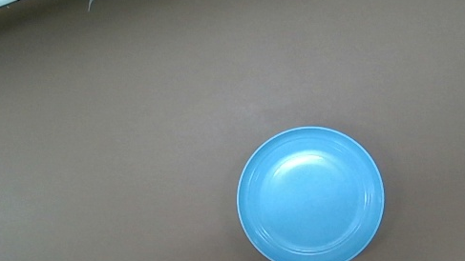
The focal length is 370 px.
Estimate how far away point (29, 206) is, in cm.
54.3
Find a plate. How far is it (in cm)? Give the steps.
Pixel: (310, 189)
Opposite edges: (237, 199), (384, 199)
Size in the image = 384 - 237 = 147 px
Actual size ~ 19.8 cm
Depth = focal length * actual size / size in the image = 370 * 19.8 / 147 = 49.8 cm
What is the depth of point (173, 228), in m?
0.537
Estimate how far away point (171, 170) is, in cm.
53.0
